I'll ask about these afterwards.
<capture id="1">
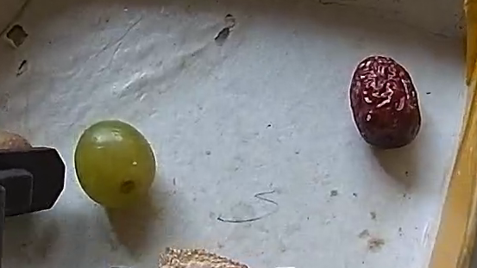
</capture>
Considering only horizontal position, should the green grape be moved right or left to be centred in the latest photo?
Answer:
right
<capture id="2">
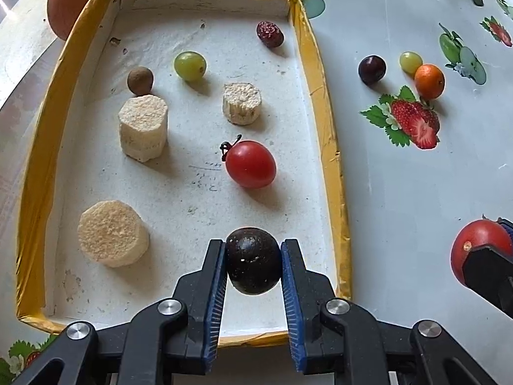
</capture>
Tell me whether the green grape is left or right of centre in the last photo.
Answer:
right
